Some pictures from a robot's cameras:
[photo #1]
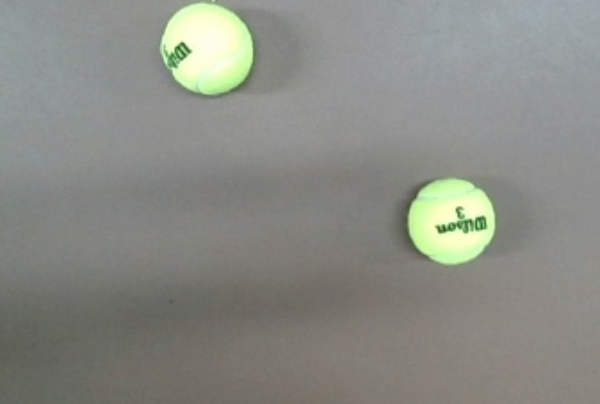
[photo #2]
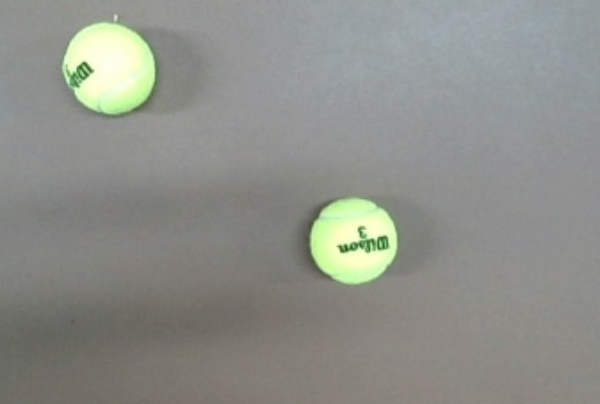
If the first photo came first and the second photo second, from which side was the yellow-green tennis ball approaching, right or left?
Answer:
right
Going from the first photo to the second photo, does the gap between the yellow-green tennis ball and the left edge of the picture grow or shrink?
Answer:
shrink
